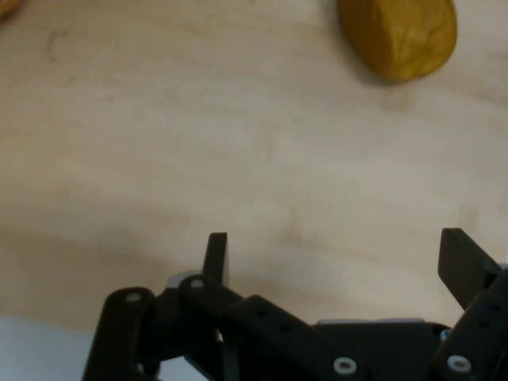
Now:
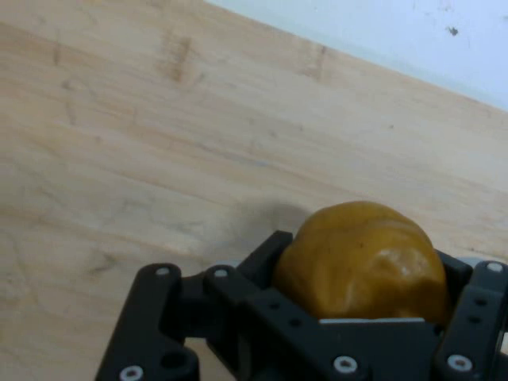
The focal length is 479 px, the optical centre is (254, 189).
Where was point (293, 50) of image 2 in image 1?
out of view
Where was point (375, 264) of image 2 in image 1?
out of view
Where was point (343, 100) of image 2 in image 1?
out of view
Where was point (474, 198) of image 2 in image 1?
out of view
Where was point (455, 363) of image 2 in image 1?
on the gripper
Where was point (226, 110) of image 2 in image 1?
out of view
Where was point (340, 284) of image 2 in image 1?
out of view
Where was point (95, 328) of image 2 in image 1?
[260, 35]
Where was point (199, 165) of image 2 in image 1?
out of view
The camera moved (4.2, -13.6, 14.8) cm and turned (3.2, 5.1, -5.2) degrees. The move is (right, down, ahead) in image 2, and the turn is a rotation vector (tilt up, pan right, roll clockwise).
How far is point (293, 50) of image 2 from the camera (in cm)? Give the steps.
In image 1: out of view, so can't triangulate
Depth ≈ 23.7 cm
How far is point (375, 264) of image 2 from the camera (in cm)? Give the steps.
In image 1: out of view, so can't triangulate
Depth ≈ 14.5 cm
